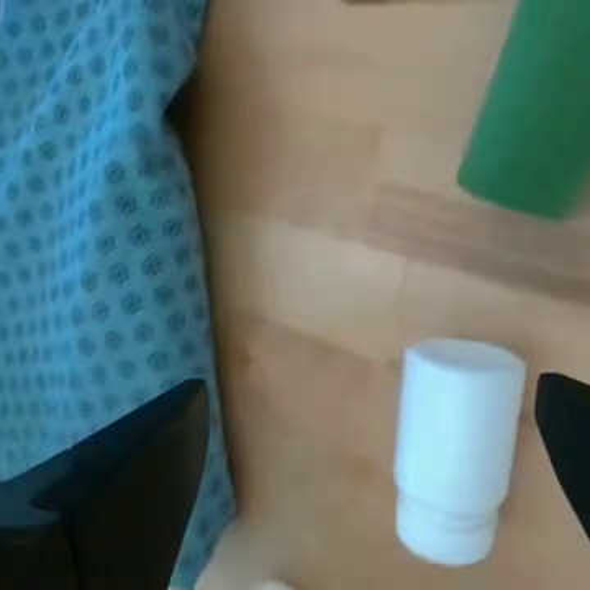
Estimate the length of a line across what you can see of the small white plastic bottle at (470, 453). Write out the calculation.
Physical size ≈ 3.8 cm
Edge pixels: (395, 445), (514, 459)
Apparent size = √((514 − 395)² + (459 − 445)²) = 120 px
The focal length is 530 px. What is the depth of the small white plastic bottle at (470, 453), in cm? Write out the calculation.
Depth = focal length × physical size ÷ apparent size = 530 × 3.8 ÷ 120 = 16.8 cm
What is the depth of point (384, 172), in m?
0.201
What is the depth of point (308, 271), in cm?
22.8
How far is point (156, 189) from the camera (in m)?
0.224
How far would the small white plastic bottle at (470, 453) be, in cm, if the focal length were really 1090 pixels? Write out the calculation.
Depth = focal length × physical size ÷ apparent size = 1090 × 3.8 ÷ 120 = 34.5 cm
